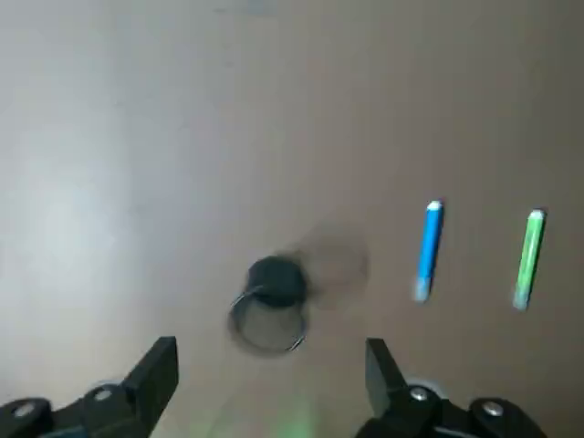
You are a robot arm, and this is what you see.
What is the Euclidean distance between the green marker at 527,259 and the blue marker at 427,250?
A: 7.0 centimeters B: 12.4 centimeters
B
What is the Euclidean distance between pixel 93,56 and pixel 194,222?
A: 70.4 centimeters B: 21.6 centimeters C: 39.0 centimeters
B
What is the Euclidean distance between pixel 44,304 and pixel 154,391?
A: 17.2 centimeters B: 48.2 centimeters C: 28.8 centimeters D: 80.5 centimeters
B
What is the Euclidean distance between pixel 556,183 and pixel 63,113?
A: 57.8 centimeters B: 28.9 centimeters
A
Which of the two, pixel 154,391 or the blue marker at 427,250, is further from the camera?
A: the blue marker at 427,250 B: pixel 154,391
A
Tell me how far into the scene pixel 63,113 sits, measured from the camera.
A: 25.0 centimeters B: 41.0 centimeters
B
